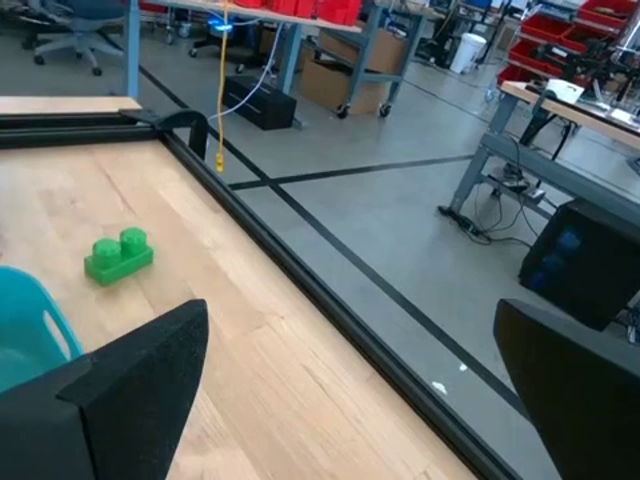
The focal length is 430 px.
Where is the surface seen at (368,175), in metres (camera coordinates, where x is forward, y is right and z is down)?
(2.956, 0.328, -0.438)

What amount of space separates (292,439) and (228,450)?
0.05 metres

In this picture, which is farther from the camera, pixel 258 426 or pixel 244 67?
pixel 244 67

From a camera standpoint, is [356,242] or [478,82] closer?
[356,242]

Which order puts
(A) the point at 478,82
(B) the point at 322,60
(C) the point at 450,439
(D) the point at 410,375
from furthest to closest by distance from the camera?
(A) the point at 478,82, (B) the point at 322,60, (D) the point at 410,375, (C) the point at 450,439

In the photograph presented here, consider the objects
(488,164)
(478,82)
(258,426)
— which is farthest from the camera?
(478,82)

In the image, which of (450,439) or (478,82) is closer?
(450,439)

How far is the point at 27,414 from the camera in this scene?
5.0 centimetres

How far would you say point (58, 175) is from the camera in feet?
1.82

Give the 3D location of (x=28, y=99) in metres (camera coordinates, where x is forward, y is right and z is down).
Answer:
(0.704, -0.485, -0.234)

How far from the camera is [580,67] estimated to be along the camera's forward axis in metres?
2.51

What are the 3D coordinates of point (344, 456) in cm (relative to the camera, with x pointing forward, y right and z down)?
(35.1, 2.0, 17.7)

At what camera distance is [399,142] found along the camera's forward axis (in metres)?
3.69

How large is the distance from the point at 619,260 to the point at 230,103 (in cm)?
273.3

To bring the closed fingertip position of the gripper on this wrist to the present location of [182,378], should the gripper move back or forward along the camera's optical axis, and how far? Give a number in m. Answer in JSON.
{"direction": "back", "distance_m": 0.020}

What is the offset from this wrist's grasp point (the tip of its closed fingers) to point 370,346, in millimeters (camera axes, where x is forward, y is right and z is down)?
(330, 42, 88)

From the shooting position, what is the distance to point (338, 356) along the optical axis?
0.43m

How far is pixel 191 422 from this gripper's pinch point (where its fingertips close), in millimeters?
285

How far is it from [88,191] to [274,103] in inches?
109.61

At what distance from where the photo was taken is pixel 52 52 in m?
3.38

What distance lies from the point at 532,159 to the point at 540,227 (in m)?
0.73

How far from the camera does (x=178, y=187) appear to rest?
2.000 feet

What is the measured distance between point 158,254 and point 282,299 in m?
0.15

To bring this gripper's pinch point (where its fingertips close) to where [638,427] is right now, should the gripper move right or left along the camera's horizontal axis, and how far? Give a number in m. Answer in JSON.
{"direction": "right", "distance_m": 0.041}

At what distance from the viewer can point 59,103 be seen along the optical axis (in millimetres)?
723

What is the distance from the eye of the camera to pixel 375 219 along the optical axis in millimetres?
2479

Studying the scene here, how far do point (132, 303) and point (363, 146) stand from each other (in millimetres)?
3124
